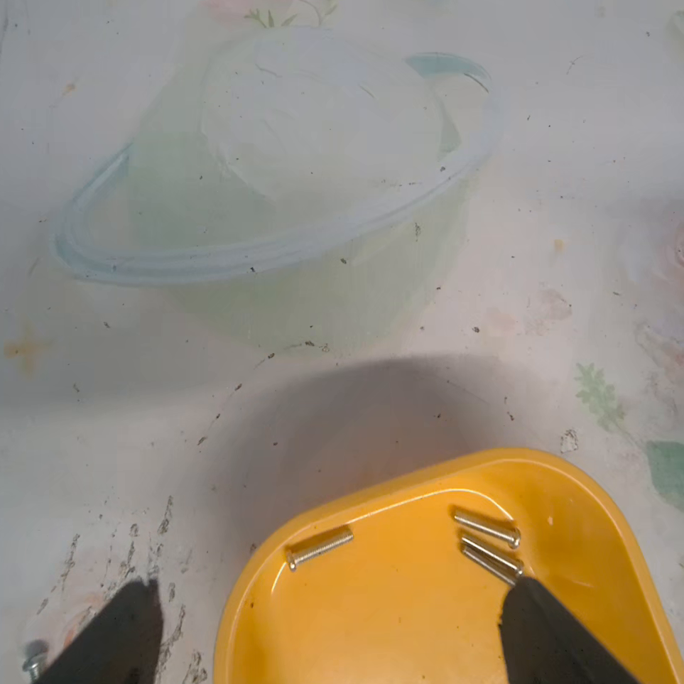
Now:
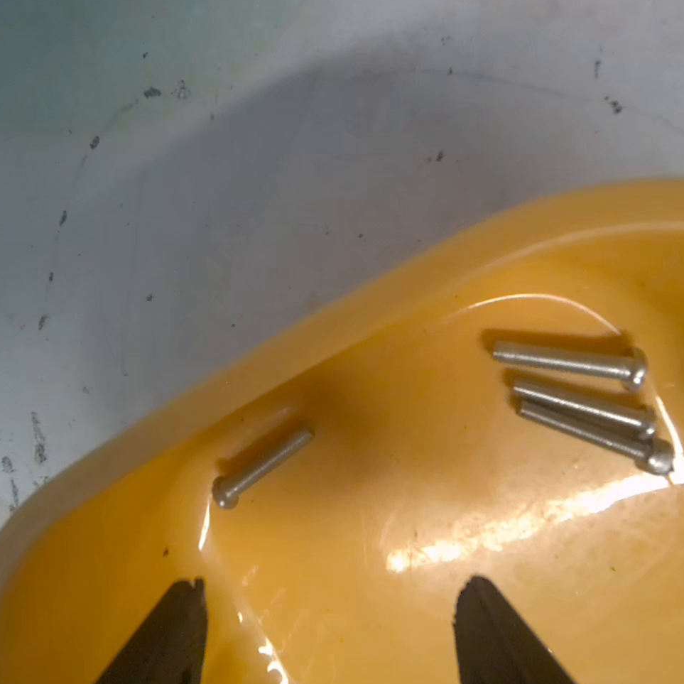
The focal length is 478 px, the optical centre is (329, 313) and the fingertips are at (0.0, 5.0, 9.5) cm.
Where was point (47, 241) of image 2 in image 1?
[223, 396]
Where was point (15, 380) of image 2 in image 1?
[166, 472]
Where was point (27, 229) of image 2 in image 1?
[212, 386]
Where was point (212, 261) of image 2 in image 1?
[317, 433]
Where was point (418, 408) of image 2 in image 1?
[412, 541]
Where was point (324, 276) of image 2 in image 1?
[375, 458]
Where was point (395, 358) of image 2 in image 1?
[404, 508]
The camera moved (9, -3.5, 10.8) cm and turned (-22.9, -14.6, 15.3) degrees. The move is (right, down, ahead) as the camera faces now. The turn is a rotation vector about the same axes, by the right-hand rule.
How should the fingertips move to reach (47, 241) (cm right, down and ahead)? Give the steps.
Same point in image 1: (223, 396)
Lens distortion: small
With the camera's turn undone = (223, 396) rotated by (22.9, 14.6, -15.3) degrees = (346, 212)
Shift in x = 346 - 47 = 299 px
Pixels from centre = 346 - 329 = 17 px
Depth = (focal length * move right - pixels from centre * move ahead) / shift = (478 * 9 - 17 * 10.8) / 299 = (4302 - 183.6) / 299 = 4118.4 / 299 = 13.8 cm
Right of the camera = (x - centre x) * depth / focal length = (47 - 329) * 13.8 / 478 = -8.1 cm
Down from the camera = (y - centre y) * depth / focal length = (241 - 313) * 13.8 / 478 = -2.1 cm
From the fingertips = (right, down, depth) - fingertips = (-8.1, -2.1, 13.8) - (0.0, 5.0, 9.5) = (-8.1, -7.1, 4.3) cm
If I closed now, would that point be between the fingertips? no
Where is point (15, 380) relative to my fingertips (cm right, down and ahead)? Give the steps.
Same point in image 1: (166, 472)
Lens distortion: small
With the camera's turn undone = (166, 472) rotated by (22.9, 14.6, -15.3) degrees = (317, 292)
Shift in x = 317 - 15 = 302 px
Pixels from centre = 317 - 329 = -12 px
Depth = (focal length * move right - pixels from centre * move ahead) / shift = (478 * 9 - (-12) * 10.8) / 302 = (4302 - (-129.6)) / 302 = 4431.6 / 302 = 14.7 cm
Right of the camera: about -9.6 cm
Down from the camera: about 1.9 cm
From the fingertips = (right, down, depth) - fingertips = (-9.6, 1.9, 14.7) - (0.0, 5.0, 9.5) = (-9.6, -3.1, 5.2) cm
If I closed now, would that point be between the fingertips? no
